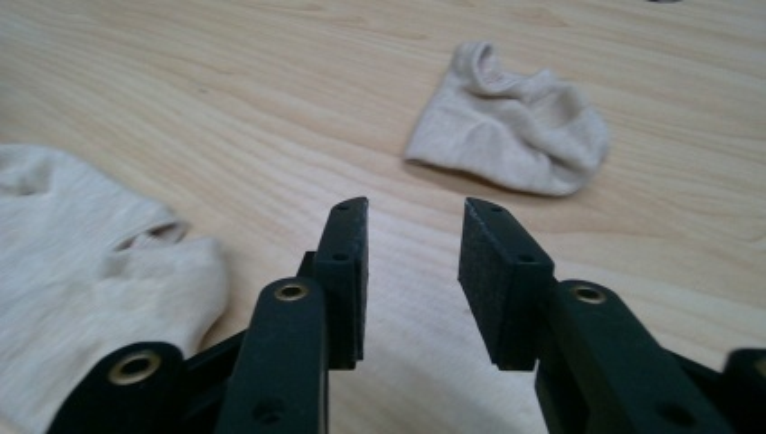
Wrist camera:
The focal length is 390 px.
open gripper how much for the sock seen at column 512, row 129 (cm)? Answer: roughly 8.4 centimeters
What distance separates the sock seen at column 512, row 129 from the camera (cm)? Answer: The sock seen at column 512, row 129 sits about 18.9 centimeters away.
